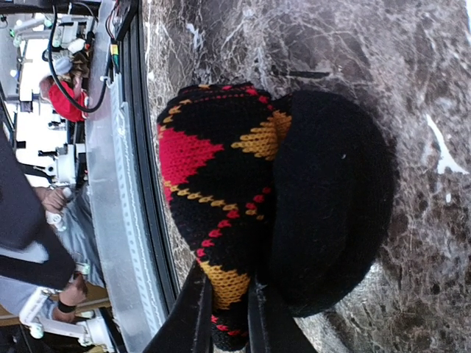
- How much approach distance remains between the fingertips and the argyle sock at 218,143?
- About 0.013 m along the axis.
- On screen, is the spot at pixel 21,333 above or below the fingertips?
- In the picture, the spot at pixel 21,333 is below the fingertips.
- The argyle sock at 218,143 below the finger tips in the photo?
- No.
